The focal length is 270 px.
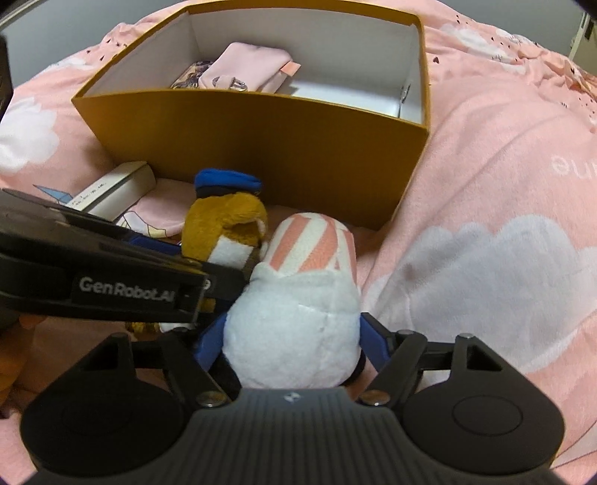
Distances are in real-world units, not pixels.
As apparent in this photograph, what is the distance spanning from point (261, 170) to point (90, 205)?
14.8 centimetres

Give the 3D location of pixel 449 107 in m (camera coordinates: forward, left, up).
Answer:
(0.201, -0.142, 0.132)

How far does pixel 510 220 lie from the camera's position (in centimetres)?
11.7

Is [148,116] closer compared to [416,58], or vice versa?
[148,116]

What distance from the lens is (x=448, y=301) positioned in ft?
0.447

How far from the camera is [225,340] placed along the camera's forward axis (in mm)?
118

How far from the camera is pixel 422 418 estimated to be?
0.155 ft

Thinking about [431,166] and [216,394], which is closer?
[216,394]

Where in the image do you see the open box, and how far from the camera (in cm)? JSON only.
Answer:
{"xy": [261, 142], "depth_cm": 17.6}

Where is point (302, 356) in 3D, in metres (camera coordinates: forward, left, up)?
(0.114, -0.004, -0.044)

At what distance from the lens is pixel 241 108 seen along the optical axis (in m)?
0.152

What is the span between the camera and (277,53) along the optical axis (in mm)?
283

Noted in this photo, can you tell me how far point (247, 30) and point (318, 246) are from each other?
0.326 meters

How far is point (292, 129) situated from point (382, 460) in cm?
16.4

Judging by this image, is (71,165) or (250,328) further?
(71,165)

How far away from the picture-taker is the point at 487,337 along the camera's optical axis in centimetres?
11.4

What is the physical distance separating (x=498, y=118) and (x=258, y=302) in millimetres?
220

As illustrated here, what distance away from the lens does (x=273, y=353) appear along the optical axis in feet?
0.372
